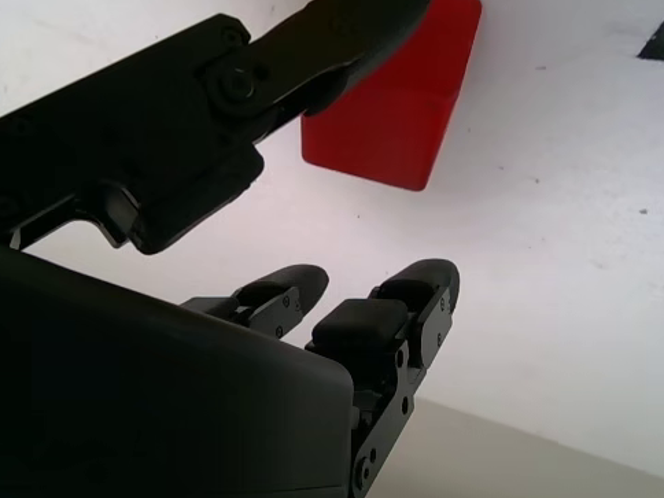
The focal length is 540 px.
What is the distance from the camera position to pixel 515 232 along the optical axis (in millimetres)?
288

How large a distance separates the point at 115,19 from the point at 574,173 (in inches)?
8.26

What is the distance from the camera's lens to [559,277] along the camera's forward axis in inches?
12.48

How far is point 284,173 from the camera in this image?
11.98 inches

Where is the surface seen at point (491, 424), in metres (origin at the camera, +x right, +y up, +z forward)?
(0.201, -0.221, 0.694)

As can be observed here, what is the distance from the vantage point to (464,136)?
23.2 cm

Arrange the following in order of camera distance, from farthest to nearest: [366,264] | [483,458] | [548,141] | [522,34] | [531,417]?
1. [483,458]
2. [531,417]
3. [366,264]
4. [548,141]
5. [522,34]

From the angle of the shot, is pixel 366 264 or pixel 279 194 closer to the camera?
pixel 279 194

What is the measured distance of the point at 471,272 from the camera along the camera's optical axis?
1.127 ft

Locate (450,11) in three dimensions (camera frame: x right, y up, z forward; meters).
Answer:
(0.036, 0.072, 0.163)

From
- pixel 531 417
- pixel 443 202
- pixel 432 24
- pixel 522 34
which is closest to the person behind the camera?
pixel 432 24

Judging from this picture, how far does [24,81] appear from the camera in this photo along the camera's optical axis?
299mm

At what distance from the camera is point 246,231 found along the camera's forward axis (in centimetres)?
39.3

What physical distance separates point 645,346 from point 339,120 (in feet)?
0.978

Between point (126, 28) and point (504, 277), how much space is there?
25.2cm

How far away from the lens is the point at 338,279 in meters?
0.420

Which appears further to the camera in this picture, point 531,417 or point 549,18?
point 531,417

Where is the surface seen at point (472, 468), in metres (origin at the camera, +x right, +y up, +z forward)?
(0.215, -0.337, 0.845)

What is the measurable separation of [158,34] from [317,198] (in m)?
0.128

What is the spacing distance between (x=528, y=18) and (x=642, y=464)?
2.117 feet

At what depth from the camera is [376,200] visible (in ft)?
0.989

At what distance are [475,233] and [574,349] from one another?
16.5cm

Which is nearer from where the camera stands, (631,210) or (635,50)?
(635,50)
